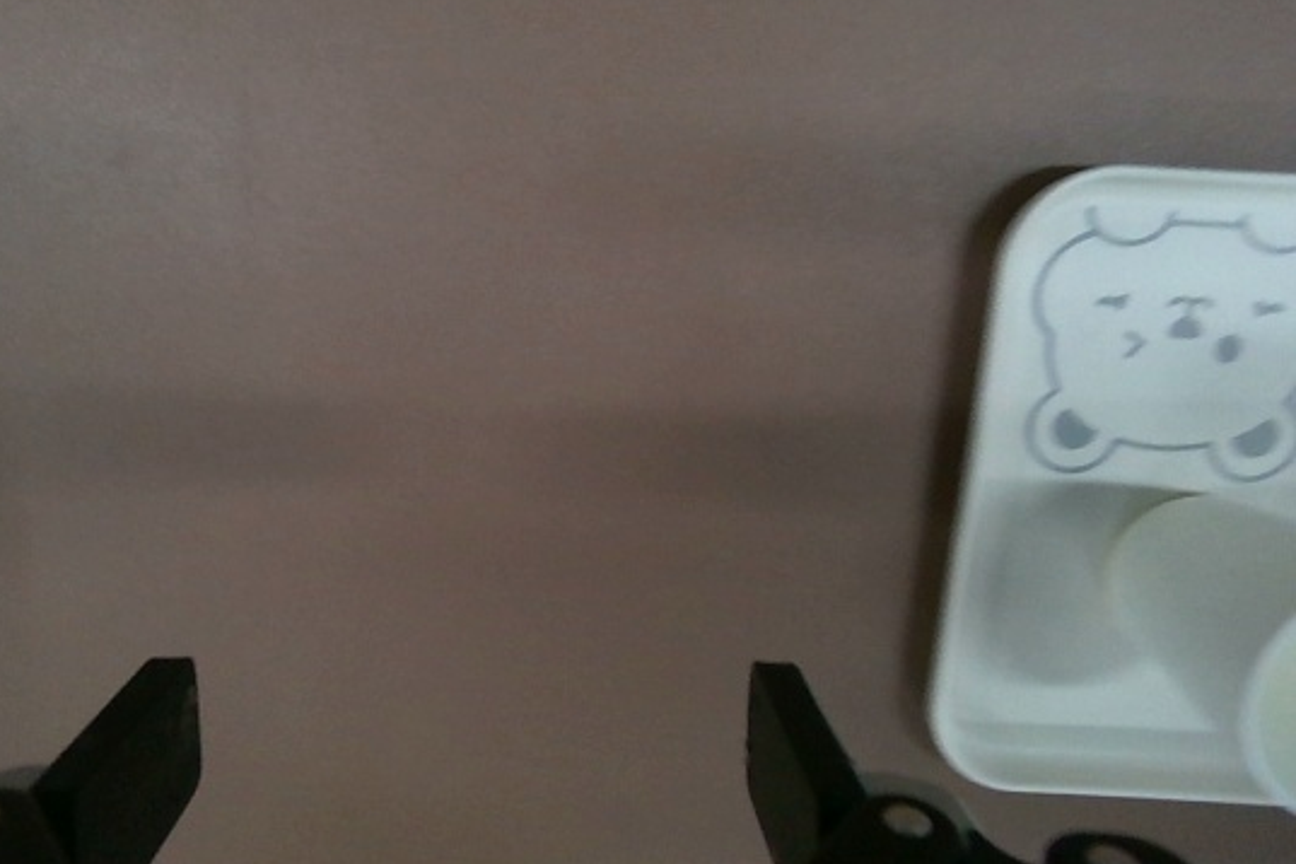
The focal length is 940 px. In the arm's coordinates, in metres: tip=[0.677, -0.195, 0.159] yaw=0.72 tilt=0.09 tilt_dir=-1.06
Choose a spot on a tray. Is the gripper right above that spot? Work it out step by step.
Tray: pixel (1019, 495)
Going straight down, the gripper lands at: (510, 455)
Error right in the image ≈ 0.175 m
Error up in the image ≈ -0.017 m
Image right, in the arm's axes = (cos(yaw), sin(yaw)) = (cos(0.72), sin(0.72)) = (0.752, 0.659)
Image up, in the arm's axes = (-sin(yaw), cos(yaw)) = (-0.659, 0.752)
Move = error right * image right + error up * image up = 0.175 * (0.752, 0.659) + (-0.017) * (-0.659, 0.752) = (0.143, 0.103) m
Target = tip + move = (0.677, -0.195) + (0.143, 0.103) = (0.820, -0.092) m
Distance to move = sqrt(0.143^2 + 0.103^2) = 0.176 m
Lined up (within 0.02 m)? 0.176 >= 0.02, so no
